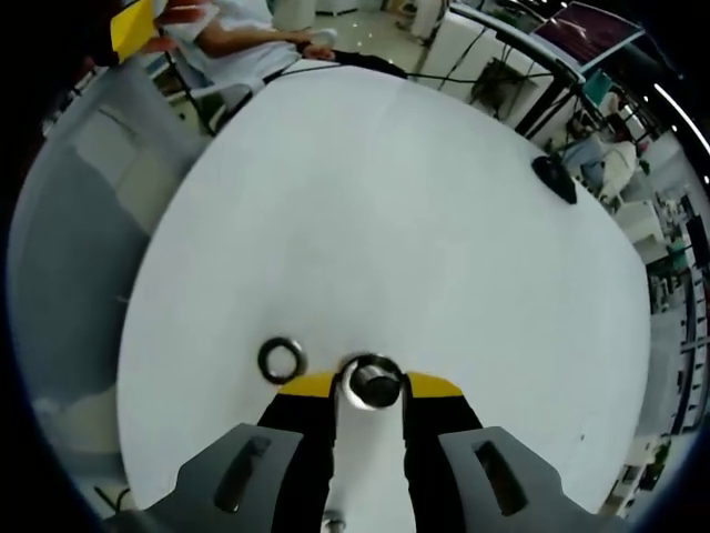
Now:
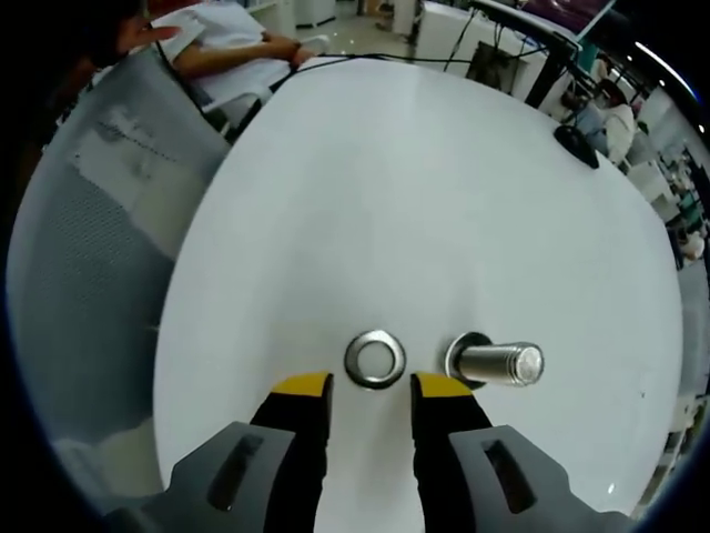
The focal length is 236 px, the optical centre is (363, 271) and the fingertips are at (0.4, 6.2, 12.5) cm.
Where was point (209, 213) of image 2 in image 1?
[184, 207]
